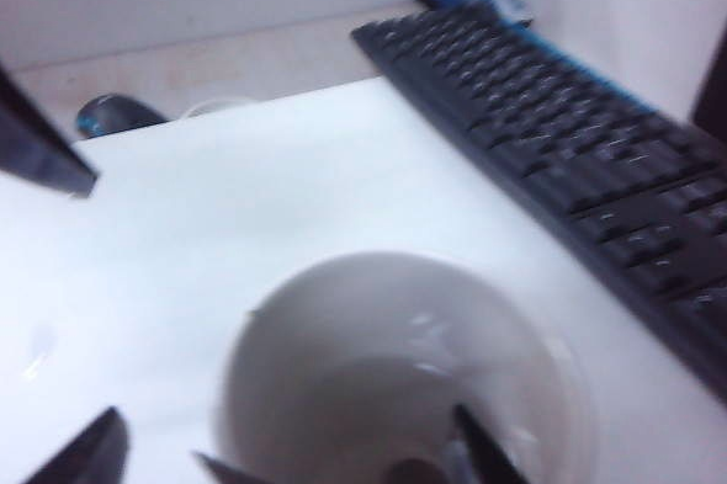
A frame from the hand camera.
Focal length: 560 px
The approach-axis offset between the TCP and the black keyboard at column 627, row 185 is 22.4 centimetres.
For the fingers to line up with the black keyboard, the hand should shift 17.1 centimetres right.
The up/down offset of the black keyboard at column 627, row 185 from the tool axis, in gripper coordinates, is 8.4 centimetres down.
